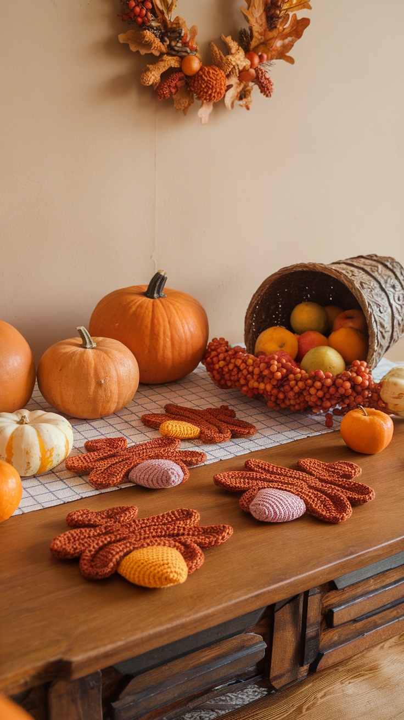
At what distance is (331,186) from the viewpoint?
1599mm

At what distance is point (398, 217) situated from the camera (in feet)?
5.80

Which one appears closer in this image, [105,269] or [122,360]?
[122,360]

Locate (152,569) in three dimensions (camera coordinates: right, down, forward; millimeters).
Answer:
(-51, 219, 639)

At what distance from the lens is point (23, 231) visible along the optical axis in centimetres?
119

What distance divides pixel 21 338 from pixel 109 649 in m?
0.61

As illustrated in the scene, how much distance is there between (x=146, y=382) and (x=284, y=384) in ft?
1.00

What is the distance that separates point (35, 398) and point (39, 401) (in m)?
0.02

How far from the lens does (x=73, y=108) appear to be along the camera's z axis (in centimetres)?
118

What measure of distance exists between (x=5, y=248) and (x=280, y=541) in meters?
0.78

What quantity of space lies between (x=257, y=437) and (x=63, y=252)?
1.83 feet

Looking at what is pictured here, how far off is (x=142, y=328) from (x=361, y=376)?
0.42 metres

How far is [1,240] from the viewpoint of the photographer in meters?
1.17

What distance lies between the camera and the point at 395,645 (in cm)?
89

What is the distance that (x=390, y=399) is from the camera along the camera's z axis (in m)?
1.07

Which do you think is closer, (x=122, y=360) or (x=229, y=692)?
(x=229, y=692)

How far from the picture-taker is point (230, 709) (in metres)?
0.73

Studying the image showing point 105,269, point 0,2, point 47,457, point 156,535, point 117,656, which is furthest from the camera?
point 105,269

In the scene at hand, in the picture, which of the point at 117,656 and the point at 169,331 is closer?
the point at 117,656

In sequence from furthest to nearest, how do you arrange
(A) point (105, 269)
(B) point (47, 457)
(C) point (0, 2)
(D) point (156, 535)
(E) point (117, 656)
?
(A) point (105, 269), (C) point (0, 2), (B) point (47, 457), (D) point (156, 535), (E) point (117, 656)

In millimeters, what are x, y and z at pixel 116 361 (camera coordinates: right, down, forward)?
(-147, 2, 1057)

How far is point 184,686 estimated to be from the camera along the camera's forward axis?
66 cm

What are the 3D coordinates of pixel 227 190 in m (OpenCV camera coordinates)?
(0.06, -0.40, 1.43)
